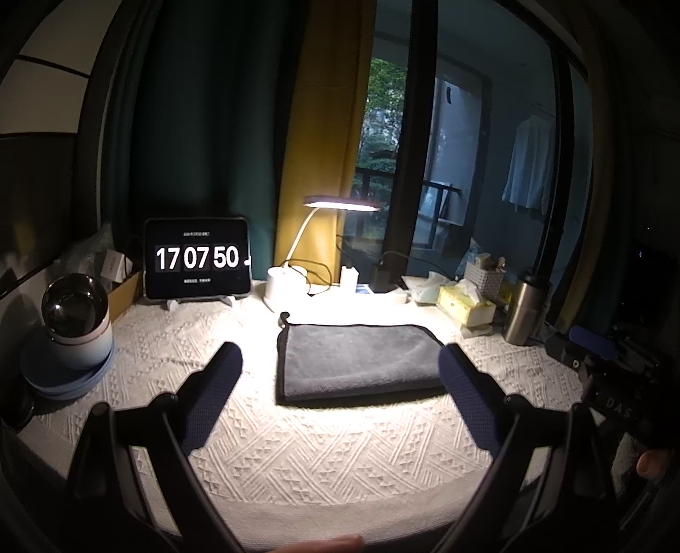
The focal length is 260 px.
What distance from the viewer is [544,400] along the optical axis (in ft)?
1.057

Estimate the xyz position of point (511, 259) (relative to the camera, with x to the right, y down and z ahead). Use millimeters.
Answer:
(1470, -138, 1869)

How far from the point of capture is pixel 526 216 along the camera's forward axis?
166.5cm

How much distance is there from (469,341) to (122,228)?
835 mm

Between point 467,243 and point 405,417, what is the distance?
7.708 feet

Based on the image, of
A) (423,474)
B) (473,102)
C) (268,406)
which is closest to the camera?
(423,474)

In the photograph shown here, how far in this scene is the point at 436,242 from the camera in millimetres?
2403

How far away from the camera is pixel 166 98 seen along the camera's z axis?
393 mm

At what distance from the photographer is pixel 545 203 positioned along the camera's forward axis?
4.452ft

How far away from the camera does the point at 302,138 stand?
1.628 feet

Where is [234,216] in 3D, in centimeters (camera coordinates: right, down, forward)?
(-24.4, -13.9, 57.2)

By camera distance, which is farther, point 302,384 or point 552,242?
point 552,242

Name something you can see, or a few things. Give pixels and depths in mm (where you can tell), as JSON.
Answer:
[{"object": "blue plate", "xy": [42, 368]}, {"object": "white textured tablecloth", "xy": [319, 443], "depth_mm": 267}, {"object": "lit desk lamp", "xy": [293, 281], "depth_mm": 570}, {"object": "grey towel", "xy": [359, 362], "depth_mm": 412}, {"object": "tablet clock", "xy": [196, 257], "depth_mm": 512}]

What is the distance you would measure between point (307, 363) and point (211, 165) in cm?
47.2

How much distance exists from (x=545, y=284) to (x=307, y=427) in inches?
21.73

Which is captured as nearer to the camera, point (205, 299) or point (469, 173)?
point (205, 299)

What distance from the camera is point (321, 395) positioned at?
1.080 feet

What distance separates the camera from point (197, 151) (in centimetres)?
48.1
